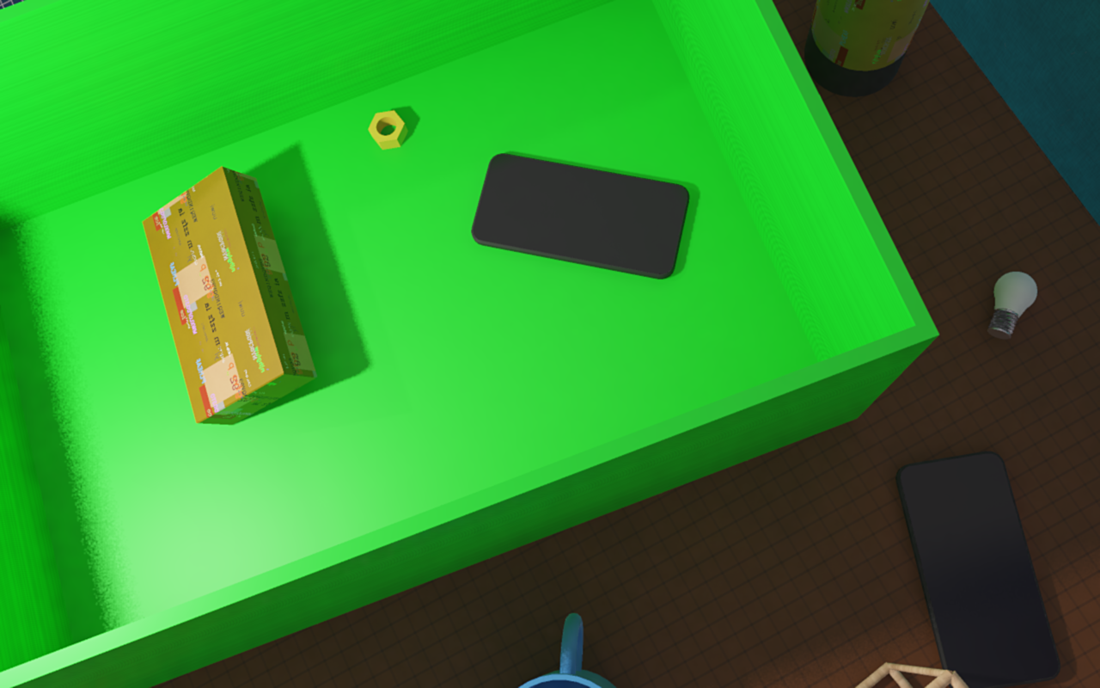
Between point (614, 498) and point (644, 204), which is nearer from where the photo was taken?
point (614, 498)

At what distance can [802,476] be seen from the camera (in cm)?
74.3

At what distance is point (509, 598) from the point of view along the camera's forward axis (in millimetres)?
738

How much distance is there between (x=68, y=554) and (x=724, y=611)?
485 mm

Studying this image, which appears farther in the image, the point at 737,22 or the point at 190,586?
the point at 190,586

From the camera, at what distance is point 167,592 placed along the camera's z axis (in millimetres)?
758

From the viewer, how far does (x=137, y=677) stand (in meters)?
0.67

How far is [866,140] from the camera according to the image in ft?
2.65

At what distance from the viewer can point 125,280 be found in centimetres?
82.9

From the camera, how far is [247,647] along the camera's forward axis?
2.386ft

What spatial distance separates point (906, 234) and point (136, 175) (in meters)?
0.61

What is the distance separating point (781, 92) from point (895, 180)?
0.733ft

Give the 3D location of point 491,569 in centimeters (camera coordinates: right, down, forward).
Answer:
(-4.2, 16.2, 74.5)

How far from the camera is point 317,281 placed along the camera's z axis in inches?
32.03

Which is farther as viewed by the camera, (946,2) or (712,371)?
(946,2)

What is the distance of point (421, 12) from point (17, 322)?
405 millimetres

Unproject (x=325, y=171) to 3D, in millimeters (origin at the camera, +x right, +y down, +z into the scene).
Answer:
(-182, -140, 839)
